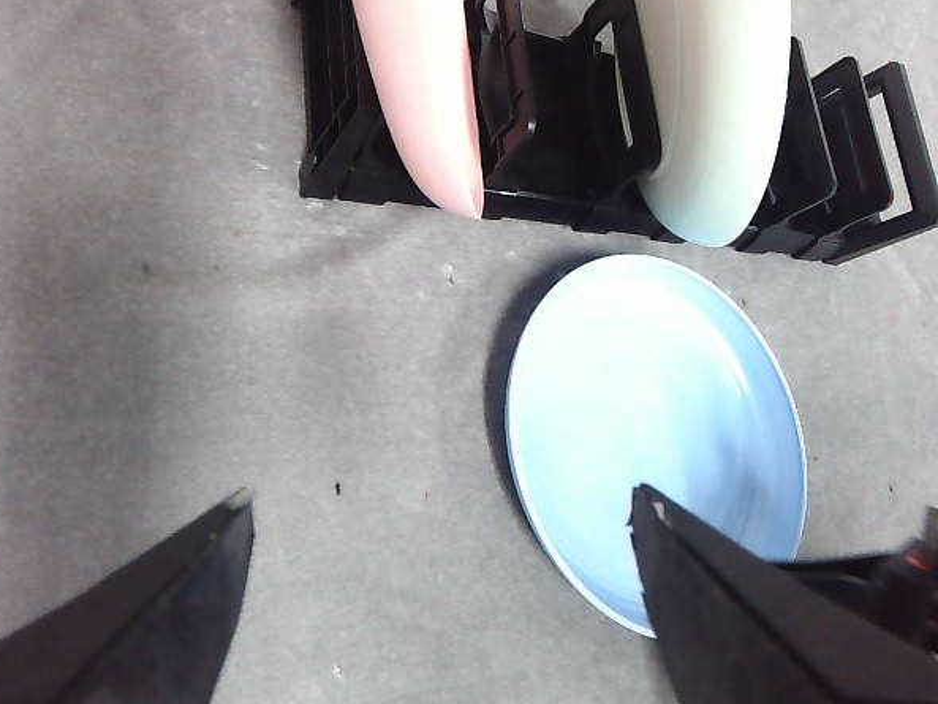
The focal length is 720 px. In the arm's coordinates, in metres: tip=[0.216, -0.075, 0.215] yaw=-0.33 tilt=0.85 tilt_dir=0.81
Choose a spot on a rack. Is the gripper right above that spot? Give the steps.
Rack: at (560, 117)
Going straight down, the gripper lands at: (236, 585)
Offset right in the picture ~ 0.150 m
Offset up in the picture ~ 0.256 m
Picture right, in the arm's axes = (cos(yaw), sin(yaw)) = (cos(-0.33), sin(-0.33)) = (0.946, -0.324)
Picture up, in the arm's axes = (-sin(yaw), cos(yaw)) = (0.324, 0.946)
Move = offset right * picture right + offset up * picture up = 0.150 * (0.946, -0.324) + 0.256 * (0.324, 0.946) = (0.225, 0.194) m
Goal = tip + move = (0.216, -0.075) + (0.225, 0.194) = (0.441, 0.119) m
Distance to move = sqrt(0.225**2 + 0.194**2) = 0.297 m
Lined up (within 0.02 m)? 0.297 >= 0.02, so no
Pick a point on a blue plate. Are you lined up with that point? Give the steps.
Blue plate: at (652, 431)
Going straight down, the gripper lands at: (236, 585)
Offset right in the picture ~ 0.218 m
Offset up in the picture ~ 0.086 m
Picture right, in the arm's axes = (cos(yaw), sin(yaw)) = (cos(-0.33), sin(-0.33)) = (0.946, -0.324)
Picture up, in the arm's axes = (-sin(yaw), cos(yaw)) = (0.324, 0.946)
Move = offset right * picture right + offset up * picture up = 0.218 * (0.946, -0.324) + 0.086 * (0.324, 0.946) = (0.234, 0.011) m
Goal = tip + move = (0.216, -0.075) + (0.234, 0.011) = (0.450, -0.064) m
Distance to move = sqrt(0.234**2 + 0.011**2) = 0.234 m
Lined up (within 0.02 m)? 0.234 >= 0.02, so no
